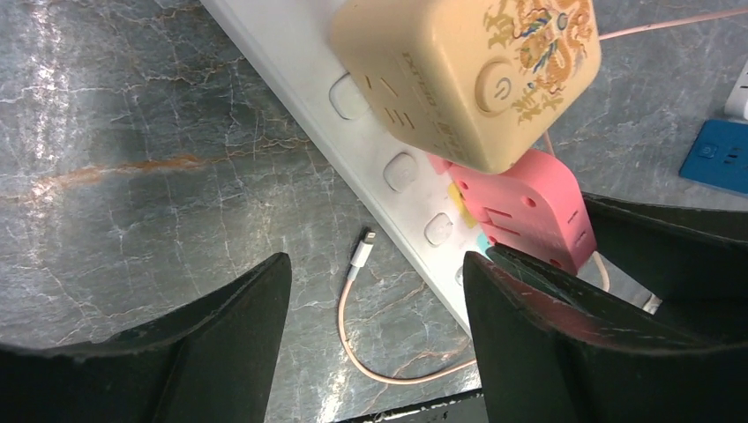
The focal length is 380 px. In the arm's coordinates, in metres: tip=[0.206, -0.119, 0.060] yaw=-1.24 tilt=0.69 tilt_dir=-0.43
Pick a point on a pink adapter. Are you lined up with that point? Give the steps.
Pink adapter: pixel (523, 202)
Going straight down, the gripper lands at: (322, 213)
Offset right in the picture ≈ 0.056 m
Offset up in the picture ≈ 0.020 m
Picture right, in the arm's axes = (cos(yaw), sin(yaw)) = (cos(-1.24), sin(-1.24)) = (0.325, -0.946)
Picture up, in the arm's axes = (-sin(yaw), cos(yaw)) = (0.946, 0.325)
Move = offset right · picture right + offset up · picture up = 0.056 · (0.325, -0.946) + 0.020 · (0.946, 0.325) = (0.037, -0.046) m
New position = tip + move = (0.206, -0.119) + (0.037, -0.046) = (0.243, -0.165) m
Distance to move = √(0.037² + (-0.046)²) = 0.059 m
Lined up (within 0.02 m)? 0.059 ≥ 0.02, so no
